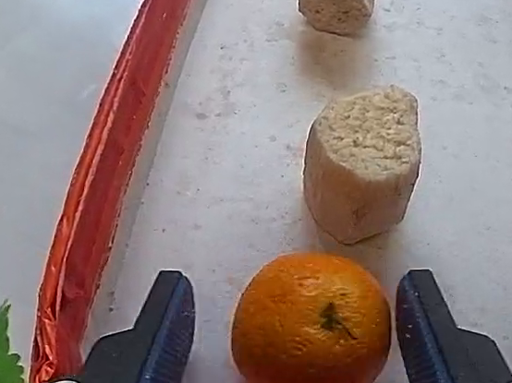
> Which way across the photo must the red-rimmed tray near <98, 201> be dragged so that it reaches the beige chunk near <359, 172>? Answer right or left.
Right.
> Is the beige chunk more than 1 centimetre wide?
Yep.
